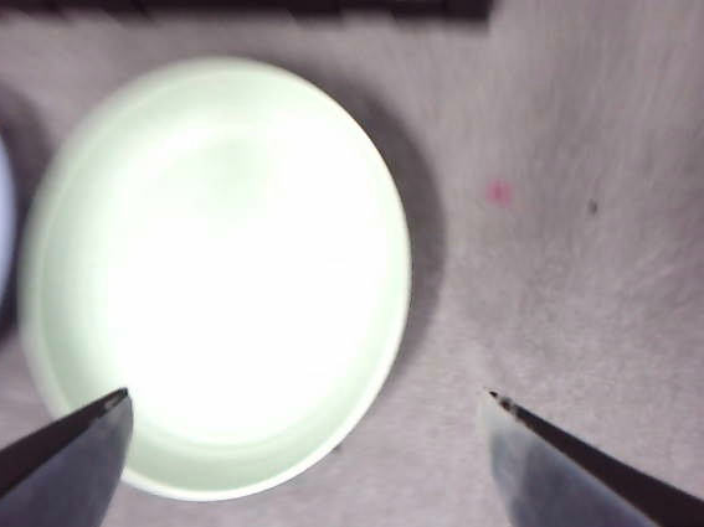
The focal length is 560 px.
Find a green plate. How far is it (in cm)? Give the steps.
Position in the image: (214, 274)
Edge pixels: (187, 499), (244, 59)
Apparent size = sqrt((244 - 187)^2 + (499 - 59)^2) = 444 px
True size ≈ 21.0 cm
Distance from the camera = focal length * true size / apparent size = 560 * 21.0 / 444 = 26.5 cm
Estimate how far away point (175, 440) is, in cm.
28.7
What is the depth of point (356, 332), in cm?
25.6
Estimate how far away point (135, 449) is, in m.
0.29
